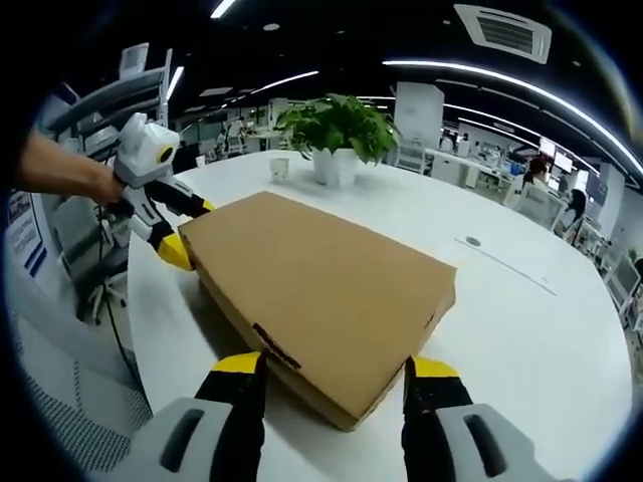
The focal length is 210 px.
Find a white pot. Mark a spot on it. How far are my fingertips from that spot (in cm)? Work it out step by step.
Where the fingertips would meet: pixel (349, 344), depth ≈ 12.8 cm
White pot: pixel (336, 170), depth ≈ 61.8 cm
Forward = object depth - fingertip depth = 61.8 - 12.8 = 49.0 cm
Right of the fingertips ≈ 0.2 cm
Down from the fingertips ≈ -32.7 cm
Distance = √(forward² + right² + down²) = √(49.0² + 0.2² + (-32.7)²) = 58.9 cm
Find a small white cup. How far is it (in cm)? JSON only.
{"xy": [279, 163], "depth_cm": 65.3}
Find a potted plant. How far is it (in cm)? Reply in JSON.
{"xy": [345, 133], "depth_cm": 52.0}
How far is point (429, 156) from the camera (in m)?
2.69
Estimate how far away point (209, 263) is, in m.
0.15
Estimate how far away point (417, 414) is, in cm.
5.8
